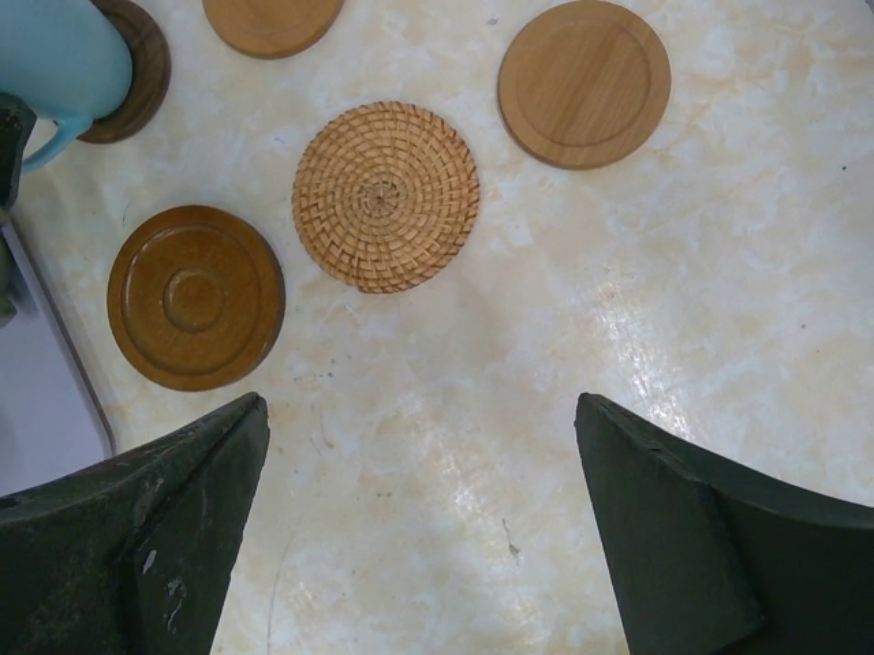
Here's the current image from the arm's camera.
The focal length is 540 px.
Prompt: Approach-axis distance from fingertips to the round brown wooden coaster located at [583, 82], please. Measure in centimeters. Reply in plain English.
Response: Approx. 20.4 centimeters.

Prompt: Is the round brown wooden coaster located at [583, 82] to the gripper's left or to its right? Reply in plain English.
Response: I'd say right.

